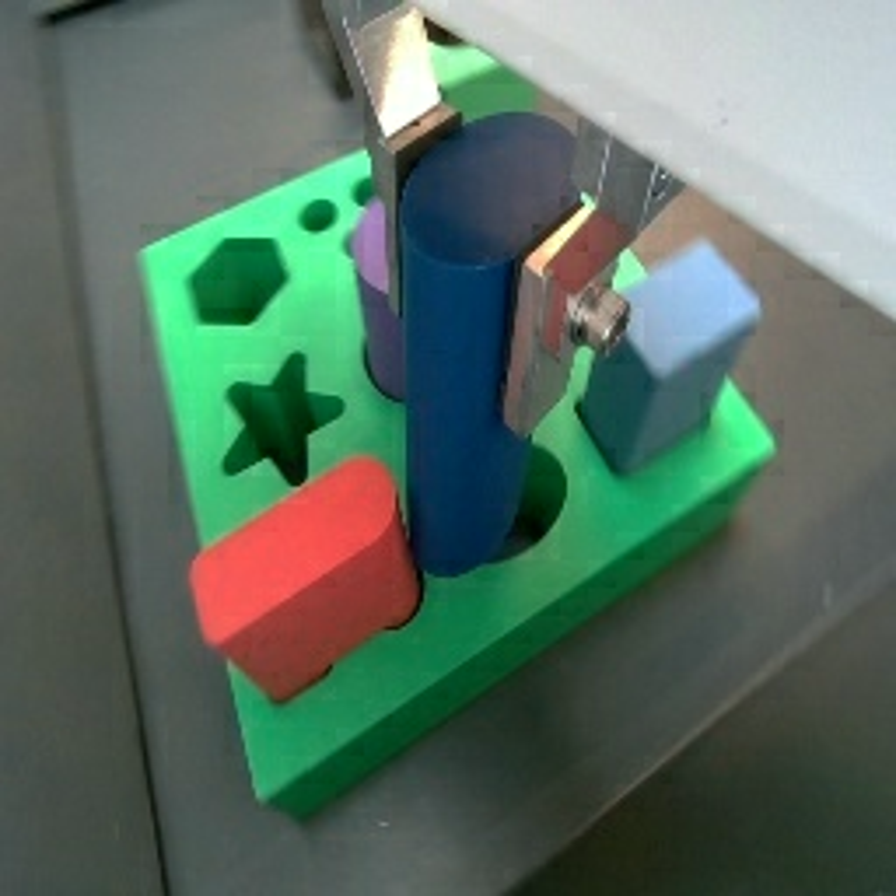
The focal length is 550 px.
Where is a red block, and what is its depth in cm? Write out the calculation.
Location: (327, 568)
Edge pixels: (269, 512), (355, 644)
Size in pixels = sqrt((355 - 269)^2 + (644 - 512)^2) = 158 px
Actual size: about 5.0 cm
Depth = focal length * actual size / size in pixels = 550 * 5.0 / 158 = 17.4 cm
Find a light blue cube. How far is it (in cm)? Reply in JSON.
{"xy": [691, 320], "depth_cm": 19.5}
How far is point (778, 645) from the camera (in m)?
0.25
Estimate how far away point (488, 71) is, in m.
0.27
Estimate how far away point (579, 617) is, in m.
0.24
